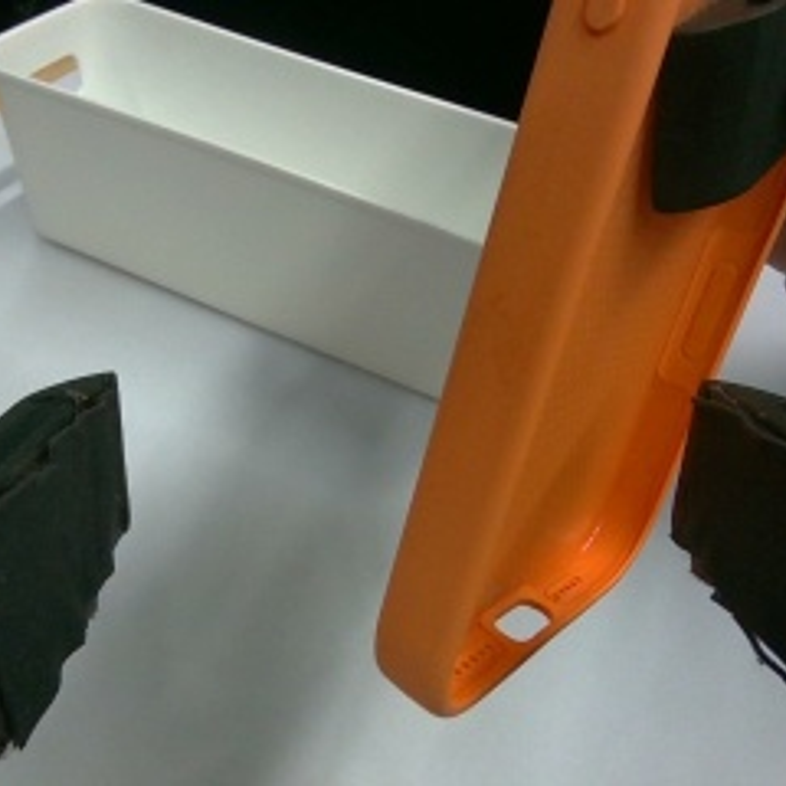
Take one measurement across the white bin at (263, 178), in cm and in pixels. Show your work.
Physical size ≈ 12.6 cm
Edge pixels: (186, 292), (268, 47)
Size in pixels = √((268 - 186)² + (292 - 47)²) = 258 px
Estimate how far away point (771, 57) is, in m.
0.08
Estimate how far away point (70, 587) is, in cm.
8.3
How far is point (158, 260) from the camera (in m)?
0.34
